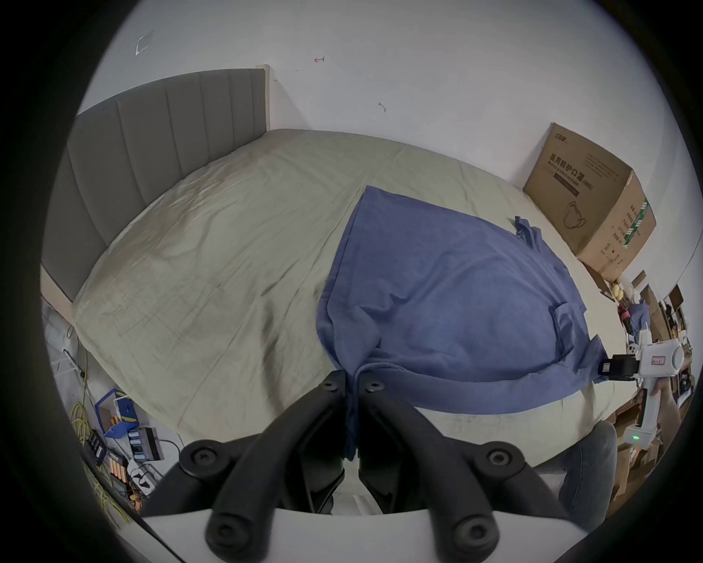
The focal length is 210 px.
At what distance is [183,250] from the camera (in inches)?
10.93

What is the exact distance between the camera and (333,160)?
0.568 meters

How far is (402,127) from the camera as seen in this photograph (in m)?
0.830

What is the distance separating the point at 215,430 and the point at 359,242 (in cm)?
32.1

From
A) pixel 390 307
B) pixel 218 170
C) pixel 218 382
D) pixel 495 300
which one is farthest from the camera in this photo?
pixel 218 170

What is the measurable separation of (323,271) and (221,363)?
176 millimetres

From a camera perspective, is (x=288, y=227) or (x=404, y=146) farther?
(x=404, y=146)

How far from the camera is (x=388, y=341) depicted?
230 millimetres

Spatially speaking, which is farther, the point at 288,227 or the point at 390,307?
the point at 288,227

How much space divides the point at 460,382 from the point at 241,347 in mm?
246

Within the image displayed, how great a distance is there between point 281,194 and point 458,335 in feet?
1.389

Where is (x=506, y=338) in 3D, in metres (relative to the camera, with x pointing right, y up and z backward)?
(0.229, -0.084, -0.246)

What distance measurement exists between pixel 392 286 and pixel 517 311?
232mm

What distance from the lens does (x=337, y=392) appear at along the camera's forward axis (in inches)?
3.34

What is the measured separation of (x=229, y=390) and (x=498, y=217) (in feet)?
2.361

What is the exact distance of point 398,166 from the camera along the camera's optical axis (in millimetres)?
600

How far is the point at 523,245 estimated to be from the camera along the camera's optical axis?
1.372 feet

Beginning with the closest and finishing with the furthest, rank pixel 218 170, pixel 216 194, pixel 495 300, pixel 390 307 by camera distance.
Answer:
pixel 390 307, pixel 495 300, pixel 216 194, pixel 218 170

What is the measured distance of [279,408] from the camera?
6.74 inches

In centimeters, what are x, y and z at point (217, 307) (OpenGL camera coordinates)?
(-17.1, -3.2, -22.7)

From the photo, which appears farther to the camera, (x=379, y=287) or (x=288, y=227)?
(x=288, y=227)

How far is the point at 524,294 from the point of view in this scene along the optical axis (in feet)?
1.001

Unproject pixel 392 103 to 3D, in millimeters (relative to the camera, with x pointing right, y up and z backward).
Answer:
(195, 856, -744)
